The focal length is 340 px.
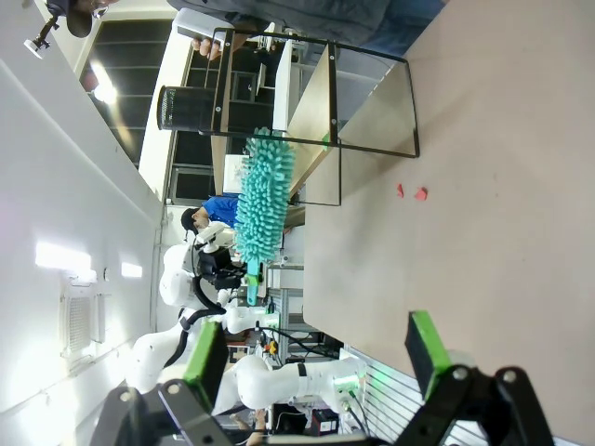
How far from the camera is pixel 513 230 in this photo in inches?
12.70

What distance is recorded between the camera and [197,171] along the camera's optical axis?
4.901 meters

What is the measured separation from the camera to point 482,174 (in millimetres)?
377

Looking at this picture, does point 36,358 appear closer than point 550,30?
No

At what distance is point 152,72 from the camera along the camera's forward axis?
15.997ft

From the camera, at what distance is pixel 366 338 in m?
0.696

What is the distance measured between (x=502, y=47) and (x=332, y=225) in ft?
2.328

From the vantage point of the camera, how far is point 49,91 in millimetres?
1794

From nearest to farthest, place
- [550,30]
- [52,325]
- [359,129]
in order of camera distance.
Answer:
[550,30]
[359,129]
[52,325]

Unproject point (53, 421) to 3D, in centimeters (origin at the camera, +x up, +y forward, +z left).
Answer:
(-151.4, 181.1, 193.7)

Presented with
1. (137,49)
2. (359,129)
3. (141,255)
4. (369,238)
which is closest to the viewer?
(369,238)

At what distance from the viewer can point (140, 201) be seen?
4.213 metres

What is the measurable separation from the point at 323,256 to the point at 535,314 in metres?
0.782

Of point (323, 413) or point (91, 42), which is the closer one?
point (323, 413)

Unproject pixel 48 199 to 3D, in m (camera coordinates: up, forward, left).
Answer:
(0.235, 2.039, 1.894)

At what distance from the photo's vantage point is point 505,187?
338 mm

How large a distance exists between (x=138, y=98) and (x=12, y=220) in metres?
3.953

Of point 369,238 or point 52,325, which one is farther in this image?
point 52,325

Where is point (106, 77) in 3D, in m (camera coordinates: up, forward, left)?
(2.643, 4.702, 3.317)

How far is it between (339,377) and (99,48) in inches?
254.45

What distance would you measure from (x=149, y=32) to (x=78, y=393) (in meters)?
5.661

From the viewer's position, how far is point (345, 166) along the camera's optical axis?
2.955 feet

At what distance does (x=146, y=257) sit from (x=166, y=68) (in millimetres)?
3129
